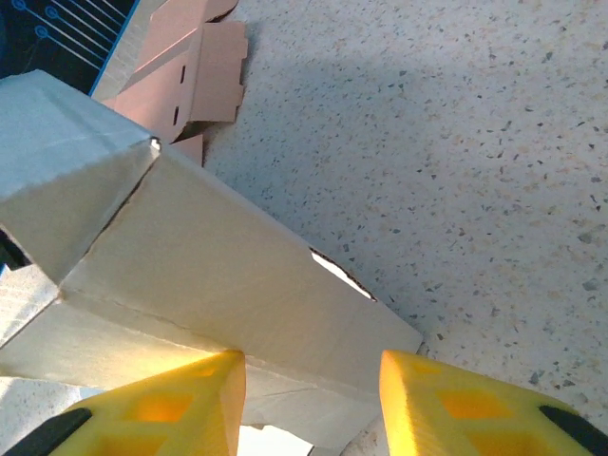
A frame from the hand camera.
1. How far off is point x=395, y=379 from whoever took this picture? (in centimeters) A rough figure will do. Spell it out.
eight centimetres
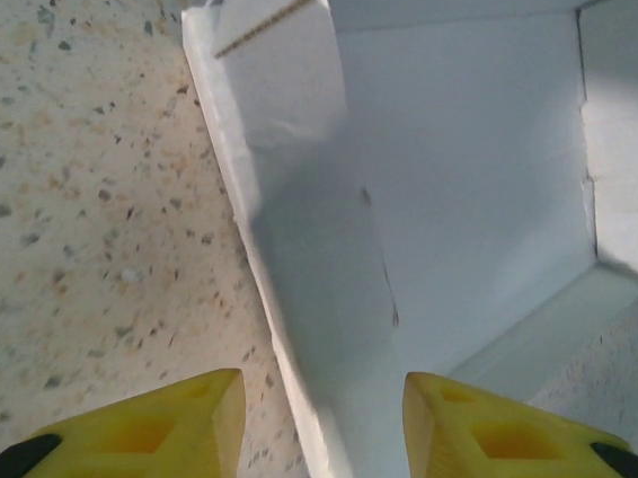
2. How far off is point x=159, y=370 from whoever took this picture? (in centimeters) A rough figure will do. Spell it out.
eleven centimetres
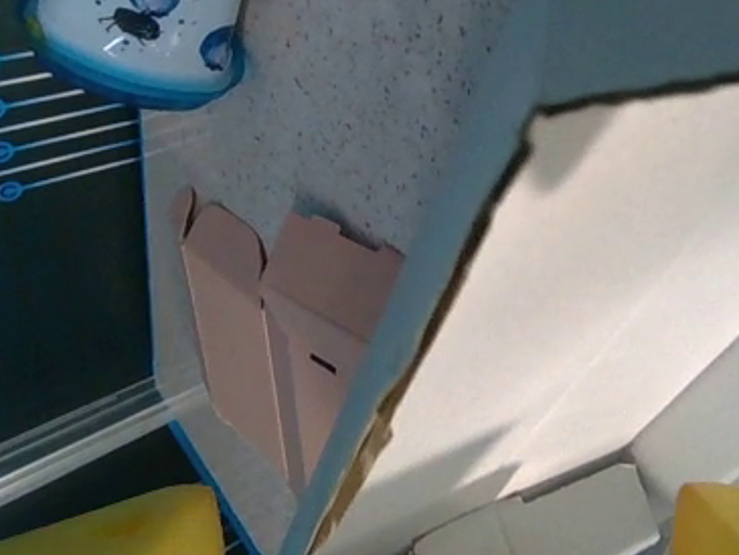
3. How far off is point x=503, y=440 from whoever took this picture? (in centimeters) A rough figure will do. Spell it out.
eighteen centimetres
